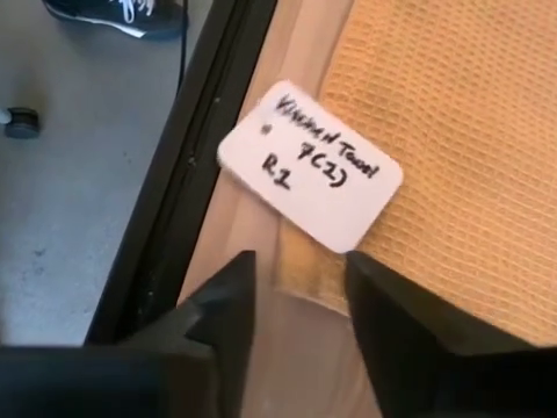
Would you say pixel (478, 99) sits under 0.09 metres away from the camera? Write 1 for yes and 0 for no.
0
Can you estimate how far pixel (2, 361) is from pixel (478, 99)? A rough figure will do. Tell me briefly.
Best guess: 0.15 metres.
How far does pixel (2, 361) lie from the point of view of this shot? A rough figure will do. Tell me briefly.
Looks like 0.03 metres.
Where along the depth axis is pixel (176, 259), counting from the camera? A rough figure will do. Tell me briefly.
0.11 metres or so.
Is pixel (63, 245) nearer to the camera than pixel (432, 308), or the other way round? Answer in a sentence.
Pixel (432, 308) is the nearer one.
